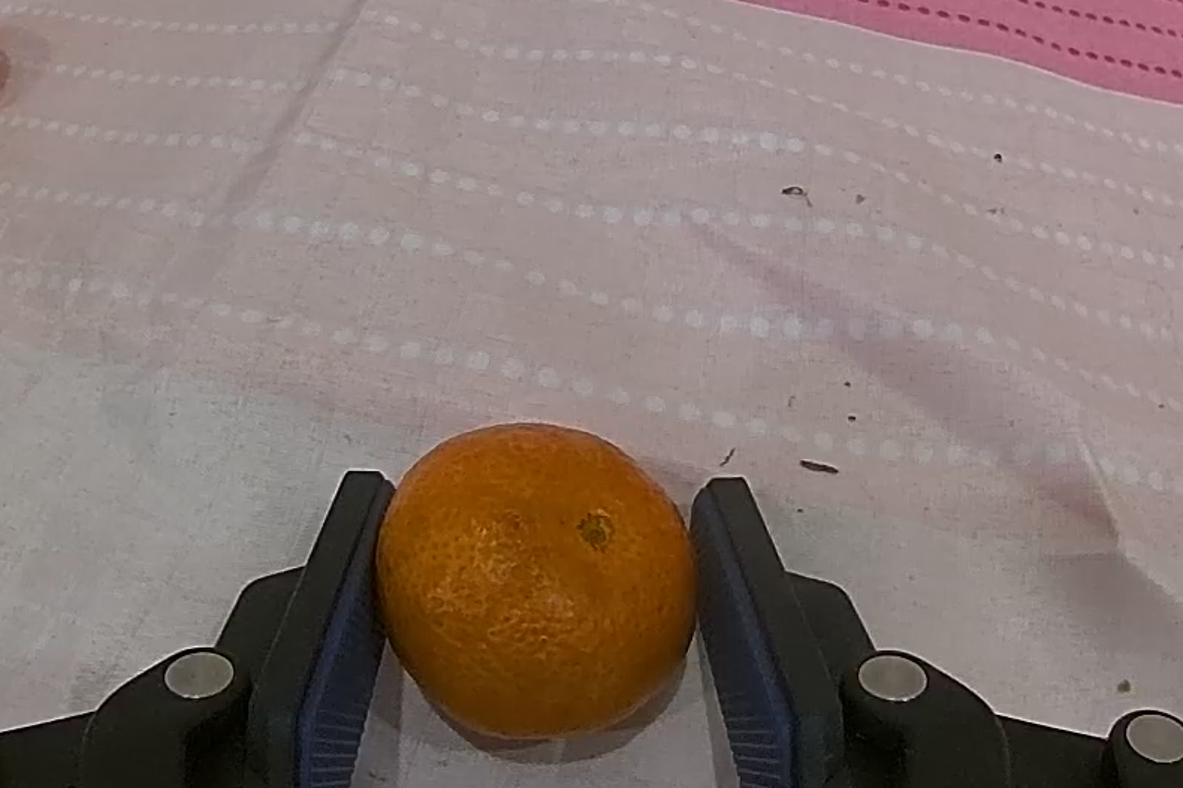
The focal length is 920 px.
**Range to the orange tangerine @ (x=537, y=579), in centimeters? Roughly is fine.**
It's roughly 9 centimeters from the lens.

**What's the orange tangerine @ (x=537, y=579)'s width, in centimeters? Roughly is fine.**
Approximately 4 centimeters.

